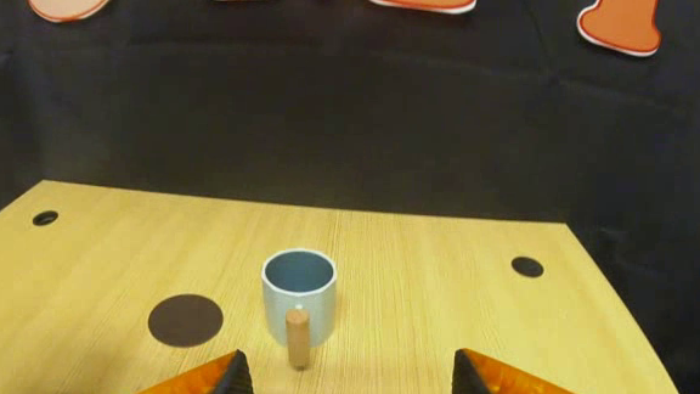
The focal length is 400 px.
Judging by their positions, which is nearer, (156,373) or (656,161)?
(156,373)

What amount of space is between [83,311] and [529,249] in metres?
0.654

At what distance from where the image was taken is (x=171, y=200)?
2.217 feet

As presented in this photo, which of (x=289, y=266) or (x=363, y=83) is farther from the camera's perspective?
(x=363, y=83)

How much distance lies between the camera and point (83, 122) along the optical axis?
0.608 meters

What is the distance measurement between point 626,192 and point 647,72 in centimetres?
26.5

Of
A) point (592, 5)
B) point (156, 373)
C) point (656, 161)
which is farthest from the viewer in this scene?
point (656, 161)

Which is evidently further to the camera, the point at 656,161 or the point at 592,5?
the point at 656,161

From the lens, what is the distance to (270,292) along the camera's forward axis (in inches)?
13.80

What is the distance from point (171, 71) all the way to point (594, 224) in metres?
0.835

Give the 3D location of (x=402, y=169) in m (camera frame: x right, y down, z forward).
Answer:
(0.087, -0.051, 0.633)

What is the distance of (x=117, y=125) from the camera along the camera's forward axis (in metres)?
0.615

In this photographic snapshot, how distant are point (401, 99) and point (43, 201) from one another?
2.423ft

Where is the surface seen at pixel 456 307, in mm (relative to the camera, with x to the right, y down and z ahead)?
(132, 154, 452)

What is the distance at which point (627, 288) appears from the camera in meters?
0.670

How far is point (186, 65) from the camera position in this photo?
554 millimetres

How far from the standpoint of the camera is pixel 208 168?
2.163 ft

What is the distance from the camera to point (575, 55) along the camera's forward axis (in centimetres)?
48.7

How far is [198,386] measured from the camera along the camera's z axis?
111 millimetres

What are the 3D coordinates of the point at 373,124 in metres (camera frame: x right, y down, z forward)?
(0.037, -0.127, 0.594)

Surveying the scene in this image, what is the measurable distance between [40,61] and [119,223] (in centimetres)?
40.8

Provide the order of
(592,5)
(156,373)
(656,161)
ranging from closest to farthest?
(156,373) < (592,5) < (656,161)

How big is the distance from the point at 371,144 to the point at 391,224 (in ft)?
0.504
